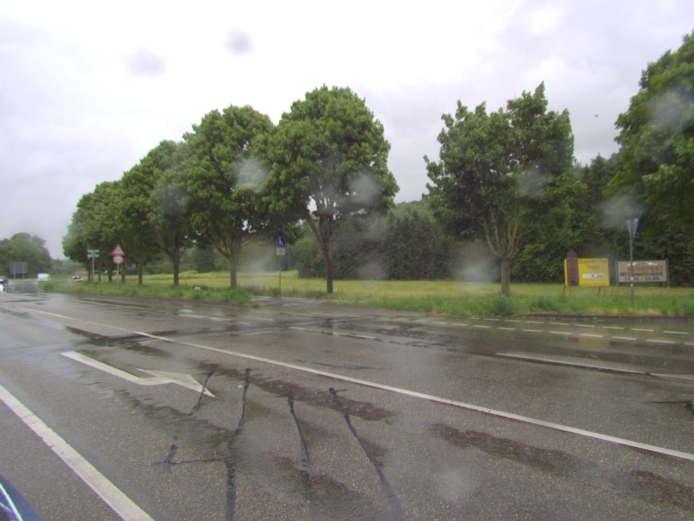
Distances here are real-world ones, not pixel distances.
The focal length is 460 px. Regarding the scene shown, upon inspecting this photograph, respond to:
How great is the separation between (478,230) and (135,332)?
1514 cm

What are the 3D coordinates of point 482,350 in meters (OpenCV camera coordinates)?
(6.21, 3.98, 20.78)

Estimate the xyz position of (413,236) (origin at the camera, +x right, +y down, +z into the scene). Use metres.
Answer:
(8.65, -3.00, 59.19)

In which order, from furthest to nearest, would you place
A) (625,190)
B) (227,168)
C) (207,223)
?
(207,223)
(227,168)
(625,190)

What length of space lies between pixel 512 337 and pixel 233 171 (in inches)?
774

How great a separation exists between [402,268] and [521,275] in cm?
1811

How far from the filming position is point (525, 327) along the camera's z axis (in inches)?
588

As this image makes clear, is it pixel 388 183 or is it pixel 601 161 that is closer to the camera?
pixel 388 183

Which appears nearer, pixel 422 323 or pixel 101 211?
pixel 422 323

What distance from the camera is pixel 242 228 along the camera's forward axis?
29699 millimetres

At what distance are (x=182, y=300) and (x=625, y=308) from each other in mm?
19745

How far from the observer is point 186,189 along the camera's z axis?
2877 cm

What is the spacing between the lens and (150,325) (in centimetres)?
1314

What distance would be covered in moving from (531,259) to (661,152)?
83.2 feet

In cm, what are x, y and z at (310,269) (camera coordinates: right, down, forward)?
(-581, 136, 7481)

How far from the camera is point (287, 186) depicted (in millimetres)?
25265

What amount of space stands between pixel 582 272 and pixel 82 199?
200ft

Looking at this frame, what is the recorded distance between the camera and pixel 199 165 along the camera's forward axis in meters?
28.3

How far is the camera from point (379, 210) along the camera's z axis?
23.6 meters

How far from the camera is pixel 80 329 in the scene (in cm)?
1246

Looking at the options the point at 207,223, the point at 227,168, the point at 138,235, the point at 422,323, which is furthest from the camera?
the point at 138,235

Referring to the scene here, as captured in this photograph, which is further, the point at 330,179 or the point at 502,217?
the point at 330,179

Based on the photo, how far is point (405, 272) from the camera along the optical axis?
5885cm
